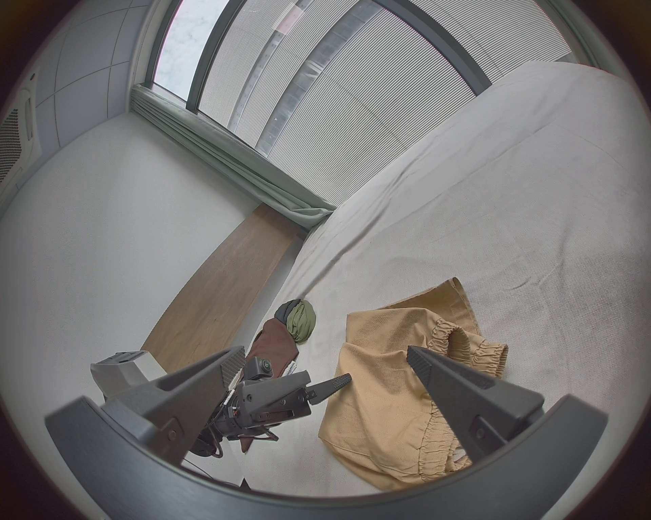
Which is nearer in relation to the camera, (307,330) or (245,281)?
(307,330)

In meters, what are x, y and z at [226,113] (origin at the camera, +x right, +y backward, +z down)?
(-0.767, -1.006, -1.149)

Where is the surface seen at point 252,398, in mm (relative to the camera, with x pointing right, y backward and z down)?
(-66, -127, 125)

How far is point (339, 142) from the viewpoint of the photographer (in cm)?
100.6

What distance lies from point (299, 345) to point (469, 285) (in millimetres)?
453

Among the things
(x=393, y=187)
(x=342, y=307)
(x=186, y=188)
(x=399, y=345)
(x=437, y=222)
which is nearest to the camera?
(x=399, y=345)

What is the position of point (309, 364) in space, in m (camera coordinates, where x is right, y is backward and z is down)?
(-0.037, -0.391, 0.255)

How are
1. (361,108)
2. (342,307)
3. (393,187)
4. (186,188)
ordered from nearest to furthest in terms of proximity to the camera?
1. (342,307)
2. (393,187)
3. (361,108)
4. (186,188)

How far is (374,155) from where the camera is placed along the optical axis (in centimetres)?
100.2

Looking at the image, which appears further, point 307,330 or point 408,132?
point 408,132

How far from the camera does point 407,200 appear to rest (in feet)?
1.611

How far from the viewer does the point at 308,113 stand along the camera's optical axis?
0.918m

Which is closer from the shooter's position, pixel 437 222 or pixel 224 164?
pixel 437 222

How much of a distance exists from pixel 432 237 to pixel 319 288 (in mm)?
410

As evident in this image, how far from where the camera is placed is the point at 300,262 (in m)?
1.068

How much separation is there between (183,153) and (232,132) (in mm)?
532

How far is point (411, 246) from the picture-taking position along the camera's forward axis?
360 millimetres

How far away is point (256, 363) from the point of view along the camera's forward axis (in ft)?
0.678

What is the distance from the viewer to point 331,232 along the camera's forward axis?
0.971 metres

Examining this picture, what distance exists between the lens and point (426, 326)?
18.0cm

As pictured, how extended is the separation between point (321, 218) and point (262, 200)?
48.5 cm

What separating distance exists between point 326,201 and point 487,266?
1211 mm

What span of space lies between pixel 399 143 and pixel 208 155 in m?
1.419
